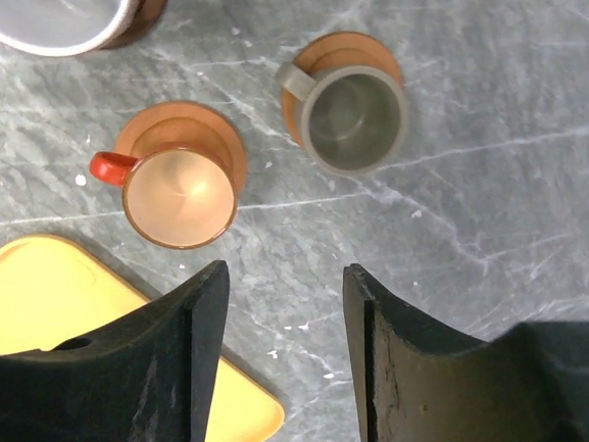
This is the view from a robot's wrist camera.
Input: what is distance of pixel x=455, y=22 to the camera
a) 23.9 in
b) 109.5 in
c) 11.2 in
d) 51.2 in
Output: c
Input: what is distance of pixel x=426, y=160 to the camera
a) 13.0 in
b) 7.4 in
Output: a
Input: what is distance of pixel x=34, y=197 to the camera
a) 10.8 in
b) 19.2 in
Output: a
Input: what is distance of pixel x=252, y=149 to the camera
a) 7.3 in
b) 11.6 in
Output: b
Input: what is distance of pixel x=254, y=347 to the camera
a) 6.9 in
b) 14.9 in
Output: b
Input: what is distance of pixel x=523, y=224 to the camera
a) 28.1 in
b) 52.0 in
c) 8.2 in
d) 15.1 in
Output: d
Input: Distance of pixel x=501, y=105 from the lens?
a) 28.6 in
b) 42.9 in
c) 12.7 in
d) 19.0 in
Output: c
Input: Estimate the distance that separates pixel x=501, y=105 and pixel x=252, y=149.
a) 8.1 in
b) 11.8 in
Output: a
